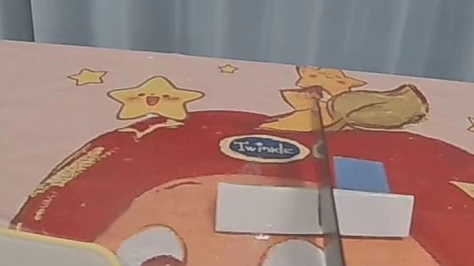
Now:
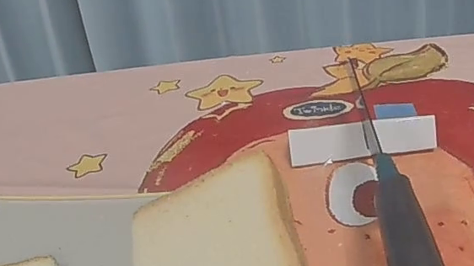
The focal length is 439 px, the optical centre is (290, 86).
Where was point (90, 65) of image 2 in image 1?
[26, 26]
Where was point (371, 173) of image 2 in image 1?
[318, 261]
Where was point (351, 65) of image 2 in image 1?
[314, 94]
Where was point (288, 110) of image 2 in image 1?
[226, 143]
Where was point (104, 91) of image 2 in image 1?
[13, 67]
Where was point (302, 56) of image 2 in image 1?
[257, 71]
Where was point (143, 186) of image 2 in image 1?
[19, 218]
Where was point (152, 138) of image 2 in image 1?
[49, 148]
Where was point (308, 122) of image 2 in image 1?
[248, 167]
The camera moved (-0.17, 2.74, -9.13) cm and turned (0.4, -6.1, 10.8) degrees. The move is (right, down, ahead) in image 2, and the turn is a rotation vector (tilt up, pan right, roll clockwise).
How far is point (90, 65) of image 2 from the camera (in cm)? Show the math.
Match in image 1: (26, 26)
Lens distortion: too large to triangulate
Depth by eye: about 109.4 cm
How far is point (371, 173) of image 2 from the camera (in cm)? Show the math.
Match in image 1: (318, 261)
Lens distortion: too large to triangulate
Depth by eye: about 32.1 cm
